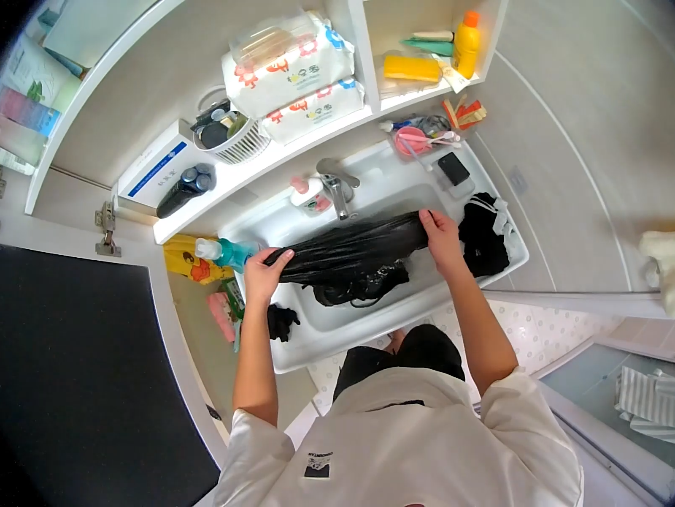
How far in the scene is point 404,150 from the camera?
1.992 ft

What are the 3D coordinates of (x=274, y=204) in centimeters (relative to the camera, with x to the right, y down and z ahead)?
(-17.9, -13.5, 71.2)

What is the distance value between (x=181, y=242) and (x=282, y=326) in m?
0.393

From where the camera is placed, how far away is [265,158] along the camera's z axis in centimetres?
41.8

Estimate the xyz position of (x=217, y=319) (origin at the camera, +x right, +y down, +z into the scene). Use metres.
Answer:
(-0.508, 0.276, 0.995)

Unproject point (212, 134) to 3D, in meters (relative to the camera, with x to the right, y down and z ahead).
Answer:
(-0.205, -0.189, 0.355)

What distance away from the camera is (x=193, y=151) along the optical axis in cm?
37.3

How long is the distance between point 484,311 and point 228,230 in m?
0.711

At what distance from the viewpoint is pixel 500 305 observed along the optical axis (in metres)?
1.290

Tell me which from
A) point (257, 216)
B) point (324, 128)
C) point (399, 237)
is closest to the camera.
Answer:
point (324, 128)

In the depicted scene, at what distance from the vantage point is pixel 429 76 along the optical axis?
336 millimetres

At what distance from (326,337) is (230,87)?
0.632m

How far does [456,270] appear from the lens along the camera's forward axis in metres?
0.410

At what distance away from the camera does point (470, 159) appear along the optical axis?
635 mm

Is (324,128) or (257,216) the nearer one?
(324,128)

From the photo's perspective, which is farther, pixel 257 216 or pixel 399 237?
pixel 257 216

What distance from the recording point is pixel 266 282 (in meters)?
0.496

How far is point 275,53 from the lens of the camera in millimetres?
227

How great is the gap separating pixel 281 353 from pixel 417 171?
0.669m

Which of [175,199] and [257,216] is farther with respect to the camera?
[257,216]

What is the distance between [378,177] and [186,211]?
54.1 cm

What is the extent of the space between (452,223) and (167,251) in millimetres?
772

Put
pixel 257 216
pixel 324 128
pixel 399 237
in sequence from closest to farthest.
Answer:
pixel 324 128 → pixel 399 237 → pixel 257 216
